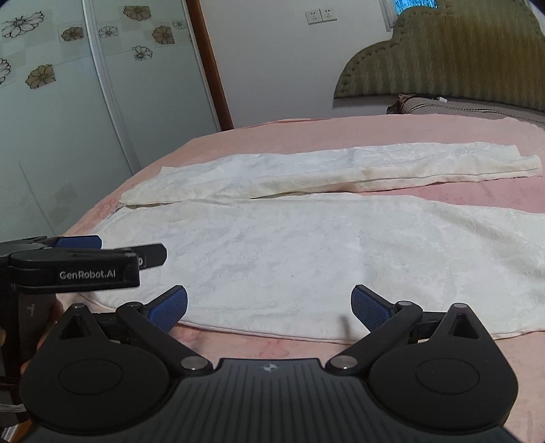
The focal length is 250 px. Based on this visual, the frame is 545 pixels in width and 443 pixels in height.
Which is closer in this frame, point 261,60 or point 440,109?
point 440,109

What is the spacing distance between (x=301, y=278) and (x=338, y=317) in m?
0.055

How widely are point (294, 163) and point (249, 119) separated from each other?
1.373 m

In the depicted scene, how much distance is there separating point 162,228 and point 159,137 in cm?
103.0

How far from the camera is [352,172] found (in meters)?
0.331

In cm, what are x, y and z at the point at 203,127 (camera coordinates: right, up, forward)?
(-44.2, 64.6, 148.7)

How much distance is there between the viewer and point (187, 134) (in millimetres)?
1356

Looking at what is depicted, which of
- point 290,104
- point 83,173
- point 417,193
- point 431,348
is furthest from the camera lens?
point 290,104

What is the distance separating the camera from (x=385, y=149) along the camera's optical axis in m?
0.426

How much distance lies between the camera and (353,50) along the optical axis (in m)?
1.109

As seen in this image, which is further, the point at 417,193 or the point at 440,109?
the point at 440,109

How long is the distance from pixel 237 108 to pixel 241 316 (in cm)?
165.6

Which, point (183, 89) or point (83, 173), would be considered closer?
point (83, 173)

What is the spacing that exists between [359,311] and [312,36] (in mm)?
1538

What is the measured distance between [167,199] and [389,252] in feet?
1.142

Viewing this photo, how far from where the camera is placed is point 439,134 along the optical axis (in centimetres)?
47.7

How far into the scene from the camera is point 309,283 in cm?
22.1

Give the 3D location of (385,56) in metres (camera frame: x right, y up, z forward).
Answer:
(0.603, 0.927, 1.037)

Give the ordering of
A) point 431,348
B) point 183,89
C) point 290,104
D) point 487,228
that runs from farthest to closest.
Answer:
point 290,104, point 183,89, point 487,228, point 431,348

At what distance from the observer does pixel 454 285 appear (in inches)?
7.12

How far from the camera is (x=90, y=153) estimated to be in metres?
0.791

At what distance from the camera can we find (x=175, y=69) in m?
1.189

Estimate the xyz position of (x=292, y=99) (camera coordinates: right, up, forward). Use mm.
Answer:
(122, 797, 1425)
